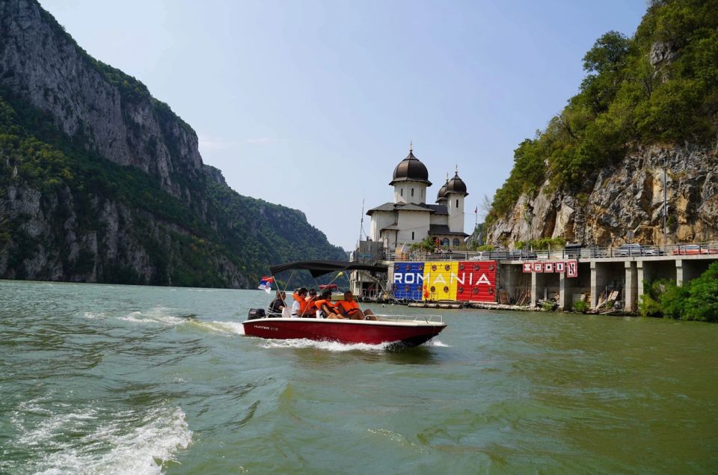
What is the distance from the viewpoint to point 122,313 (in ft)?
94.0

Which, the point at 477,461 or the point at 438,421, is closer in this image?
the point at 477,461

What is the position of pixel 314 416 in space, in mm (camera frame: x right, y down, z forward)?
(-704, 2827, 8477)

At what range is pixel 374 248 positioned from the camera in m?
67.2

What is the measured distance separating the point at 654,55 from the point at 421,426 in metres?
55.2

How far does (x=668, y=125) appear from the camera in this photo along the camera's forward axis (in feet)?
150

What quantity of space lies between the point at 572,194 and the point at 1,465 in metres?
55.4

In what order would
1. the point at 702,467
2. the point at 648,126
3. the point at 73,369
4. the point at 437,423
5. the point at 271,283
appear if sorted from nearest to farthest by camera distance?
1. the point at 702,467
2. the point at 437,423
3. the point at 73,369
4. the point at 271,283
5. the point at 648,126

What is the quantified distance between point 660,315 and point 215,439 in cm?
3600

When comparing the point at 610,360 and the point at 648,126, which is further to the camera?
the point at 648,126

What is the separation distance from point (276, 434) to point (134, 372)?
5.89 meters

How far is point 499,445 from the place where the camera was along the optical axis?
7133mm

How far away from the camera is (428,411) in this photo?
29.0ft

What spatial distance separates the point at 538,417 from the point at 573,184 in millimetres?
50546

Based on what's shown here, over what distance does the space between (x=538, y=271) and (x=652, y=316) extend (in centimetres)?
1037

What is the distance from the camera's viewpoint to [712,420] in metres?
8.48

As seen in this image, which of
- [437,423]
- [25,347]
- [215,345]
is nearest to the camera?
[437,423]

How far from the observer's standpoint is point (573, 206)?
53.7 m

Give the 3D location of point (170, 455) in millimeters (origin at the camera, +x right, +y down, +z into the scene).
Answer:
(-2306, 2666, 6543)

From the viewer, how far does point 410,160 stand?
78250 millimetres

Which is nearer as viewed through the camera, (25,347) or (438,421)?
(438,421)

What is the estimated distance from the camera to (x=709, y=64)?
4594cm

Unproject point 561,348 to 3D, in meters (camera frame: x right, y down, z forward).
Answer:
(6.82, 3.73, 18.08)
